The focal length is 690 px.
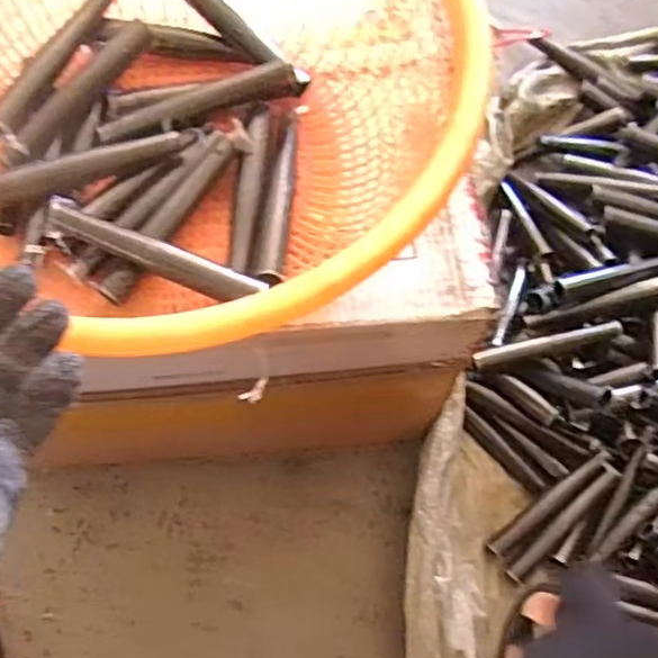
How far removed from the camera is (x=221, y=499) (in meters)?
0.71

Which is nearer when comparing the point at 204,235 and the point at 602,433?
the point at 204,235

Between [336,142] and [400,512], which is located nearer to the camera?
[336,142]

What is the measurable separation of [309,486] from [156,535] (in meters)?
0.17

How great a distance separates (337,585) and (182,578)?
16.0 centimetres

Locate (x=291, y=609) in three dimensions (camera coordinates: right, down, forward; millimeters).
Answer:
(-39, 287, 669)

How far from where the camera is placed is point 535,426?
0.73 m

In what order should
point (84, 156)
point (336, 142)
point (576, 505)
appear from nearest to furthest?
1. point (84, 156)
2. point (336, 142)
3. point (576, 505)

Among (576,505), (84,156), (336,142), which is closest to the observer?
(84,156)

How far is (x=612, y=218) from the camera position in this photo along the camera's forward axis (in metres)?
0.79

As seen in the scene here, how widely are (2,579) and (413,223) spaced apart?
56.8 cm

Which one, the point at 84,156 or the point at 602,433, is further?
the point at 602,433

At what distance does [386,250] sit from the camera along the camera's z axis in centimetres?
37.1

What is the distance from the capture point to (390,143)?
0.52m

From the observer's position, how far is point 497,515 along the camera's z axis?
725 mm

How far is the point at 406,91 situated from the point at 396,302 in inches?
5.75

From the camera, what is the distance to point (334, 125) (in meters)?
0.56

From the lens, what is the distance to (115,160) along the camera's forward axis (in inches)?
18.97

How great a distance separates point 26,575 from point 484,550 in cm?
47.3

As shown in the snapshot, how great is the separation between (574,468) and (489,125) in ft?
1.29

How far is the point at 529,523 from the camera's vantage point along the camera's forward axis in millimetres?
705

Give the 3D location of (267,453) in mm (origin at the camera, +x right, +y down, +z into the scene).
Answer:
(-70, 140, 736)

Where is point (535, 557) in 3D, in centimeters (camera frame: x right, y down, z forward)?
(20.5, 23.5, 70.0)
